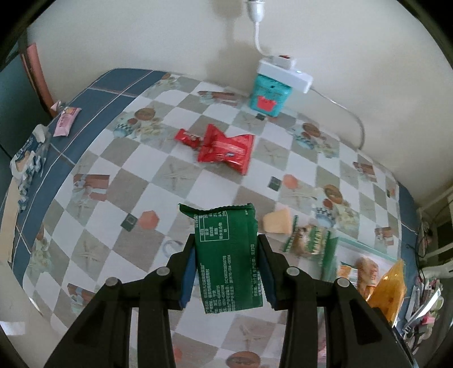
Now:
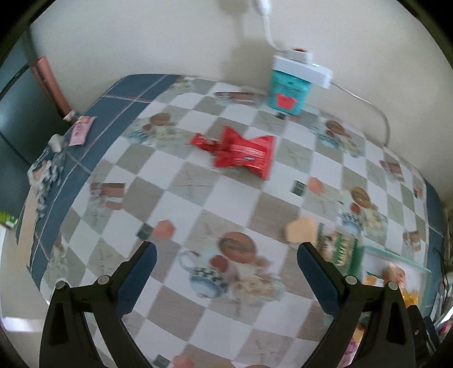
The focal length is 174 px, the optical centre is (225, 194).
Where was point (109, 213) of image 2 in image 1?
[93, 204]
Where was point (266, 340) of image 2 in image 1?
[250, 326]
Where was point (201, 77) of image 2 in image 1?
[186, 76]
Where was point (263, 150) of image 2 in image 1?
[243, 147]
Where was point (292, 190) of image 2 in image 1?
[269, 185]
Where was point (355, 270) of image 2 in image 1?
[329, 259]
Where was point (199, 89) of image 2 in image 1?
[184, 87]
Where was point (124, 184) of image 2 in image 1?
[108, 176]
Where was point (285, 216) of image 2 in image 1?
[262, 208]
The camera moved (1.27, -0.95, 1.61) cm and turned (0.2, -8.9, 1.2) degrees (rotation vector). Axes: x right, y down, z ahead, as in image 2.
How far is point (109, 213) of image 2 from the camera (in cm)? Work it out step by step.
In image 1: (93, 204)
Lens distortion: too large to triangulate
Depth ≈ 23.9 cm
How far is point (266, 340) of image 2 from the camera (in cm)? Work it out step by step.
In image 1: (250, 326)
Lens distortion: too large to triangulate
Depth ≈ 16.3 cm
